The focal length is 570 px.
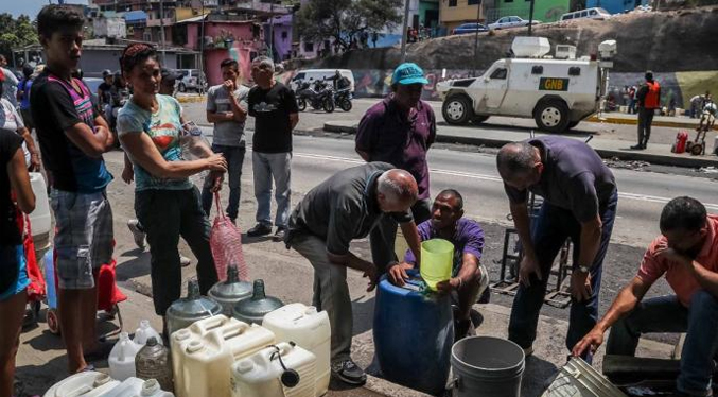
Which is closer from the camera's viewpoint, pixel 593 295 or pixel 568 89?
pixel 593 295

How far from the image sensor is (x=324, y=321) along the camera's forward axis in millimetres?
2908

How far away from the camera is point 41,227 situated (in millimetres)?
4121

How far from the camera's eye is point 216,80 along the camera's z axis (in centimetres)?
4772

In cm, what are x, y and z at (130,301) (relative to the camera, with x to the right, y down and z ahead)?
(-179, 81, 448)

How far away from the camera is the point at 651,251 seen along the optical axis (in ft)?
10.3

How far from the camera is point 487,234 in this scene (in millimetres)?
6664

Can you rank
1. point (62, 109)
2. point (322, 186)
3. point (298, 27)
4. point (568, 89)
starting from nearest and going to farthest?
point (62, 109)
point (322, 186)
point (568, 89)
point (298, 27)

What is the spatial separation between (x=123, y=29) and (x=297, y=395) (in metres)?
55.0

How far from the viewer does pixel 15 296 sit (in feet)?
8.58

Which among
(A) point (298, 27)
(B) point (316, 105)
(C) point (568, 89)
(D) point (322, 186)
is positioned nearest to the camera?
(D) point (322, 186)

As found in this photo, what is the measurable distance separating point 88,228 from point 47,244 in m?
1.52

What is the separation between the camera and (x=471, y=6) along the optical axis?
54.7m

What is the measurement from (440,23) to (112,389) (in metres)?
58.9

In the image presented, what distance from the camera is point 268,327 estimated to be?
285 centimetres

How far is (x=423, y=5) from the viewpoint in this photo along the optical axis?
5959 centimetres

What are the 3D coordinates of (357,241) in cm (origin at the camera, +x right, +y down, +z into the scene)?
(-1, 47, 629)

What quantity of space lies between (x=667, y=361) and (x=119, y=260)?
15.4 feet

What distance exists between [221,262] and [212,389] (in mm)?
1337

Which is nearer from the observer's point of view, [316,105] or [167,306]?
[167,306]

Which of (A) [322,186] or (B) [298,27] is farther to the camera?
(B) [298,27]

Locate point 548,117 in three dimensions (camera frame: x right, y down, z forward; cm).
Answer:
(548, -234, 1652)

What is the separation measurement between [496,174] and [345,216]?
801 centimetres
